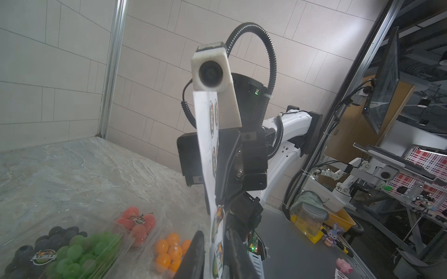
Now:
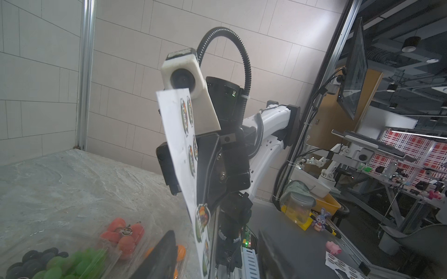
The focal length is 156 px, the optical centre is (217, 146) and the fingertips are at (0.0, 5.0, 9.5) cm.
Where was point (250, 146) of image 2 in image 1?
[269, 146]
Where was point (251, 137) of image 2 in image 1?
[270, 138]
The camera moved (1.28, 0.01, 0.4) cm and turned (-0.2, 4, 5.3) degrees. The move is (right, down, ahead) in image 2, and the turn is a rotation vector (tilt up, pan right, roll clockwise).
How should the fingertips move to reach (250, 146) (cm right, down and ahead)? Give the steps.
Match in image 1: (269, 146)
Lens distortion: small
With the camera's turn undone = (269, 146) rotated by (0.2, -4, -5.3) degrees = (257, 141)
Shift in x = 257 - 250 = 7 px, too small to triangulate
Depth by eye ~ 30.3 cm
Right of the camera = (x - centre x) * depth / focal length = (250 - 217) * 30.3 / 156 = 6.4 cm
Down from the camera = (y - centre y) * depth / focal length = (146 - 146) * 30.3 / 156 = 0.0 cm
Offset = (right, down, depth) - fingertips = (6.4, 0.0, 30.3) - (0.0, 5.0, 9.5) = (6.4, -5.0, 20.8) cm
If I closed now, would that point be between the fingertips? no
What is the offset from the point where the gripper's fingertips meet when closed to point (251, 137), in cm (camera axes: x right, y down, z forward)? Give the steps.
Match in image 1: (270, 138)
Lens distortion: small
With the camera's turn undone = (270, 138) rotated by (0.2, -4, -5.3) degrees = (257, 133)
Shift in x = 257 - 251 = 6 px, too small to triangulate
Depth by eye ~ 30.4 cm
Right of the camera = (x - centre x) * depth / focal length = (251 - 217) * 30.4 / 156 = 6.6 cm
Down from the camera = (y - centre y) * depth / focal length = (137 - 146) * 30.4 / 156 = -1.8 cm
Offset = (right, down, depth) - fingertips = (6.6, -1.8, 30.4) - (0.0, 5.0, 9.5) = (6.6, -6.8, 20.9) cm
If I closed now, would that point be between the fingertips? no
